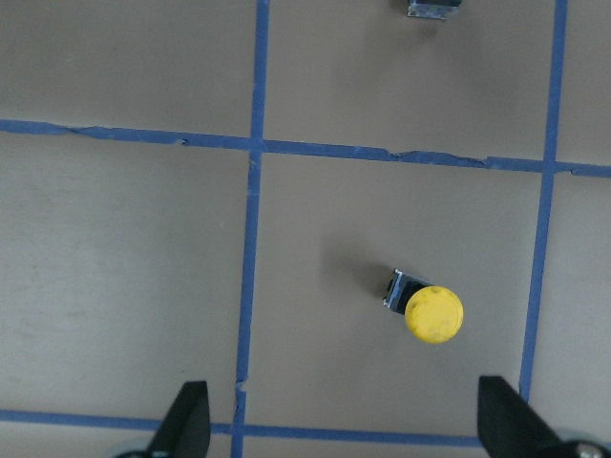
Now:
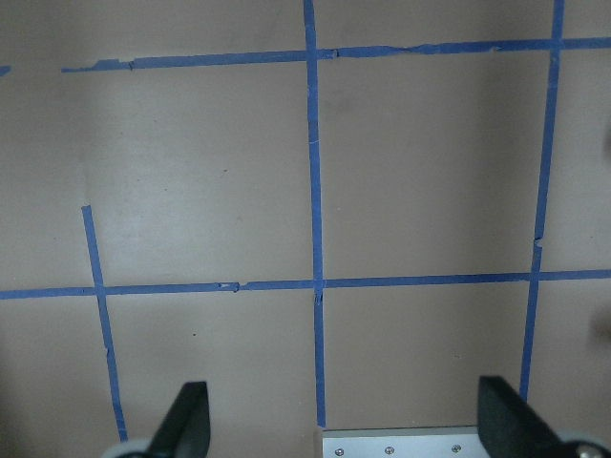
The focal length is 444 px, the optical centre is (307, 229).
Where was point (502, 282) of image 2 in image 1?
hidden
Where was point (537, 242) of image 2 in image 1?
[239, 386]
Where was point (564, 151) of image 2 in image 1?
[270, 274]
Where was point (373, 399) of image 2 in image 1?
out of view
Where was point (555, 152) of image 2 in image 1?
[258, 274]
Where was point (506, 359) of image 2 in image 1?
out of view
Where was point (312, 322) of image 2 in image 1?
out of view
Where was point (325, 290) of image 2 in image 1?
out of view
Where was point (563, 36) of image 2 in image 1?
[265, 137]
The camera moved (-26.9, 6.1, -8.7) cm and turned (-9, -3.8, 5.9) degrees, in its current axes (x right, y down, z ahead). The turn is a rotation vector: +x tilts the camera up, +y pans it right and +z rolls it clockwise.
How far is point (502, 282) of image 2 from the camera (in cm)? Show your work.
In image 1: hidden, so can't triangulate
Depth ≈ 49.1 cm
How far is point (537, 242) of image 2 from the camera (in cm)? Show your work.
In image 1: (239, 386)
Lens distortion: small
With the camera's turn undone = (239, 386) rotated by (9, 3.8, -5.9) degrees = (283, 315)
Parallax in x = 283 - 537 = -254 px
Pixels from centre = 283 - 307 = -24 px
Depth = (focal length · move right - pixels from centre · move ahead) / parallax = (444 · (-26.9) - (-24) · (-8.7)) / (-254) = (-11943.6 - 208.8) / (-254) = -12152.4 / (-254) = 47.8 cm
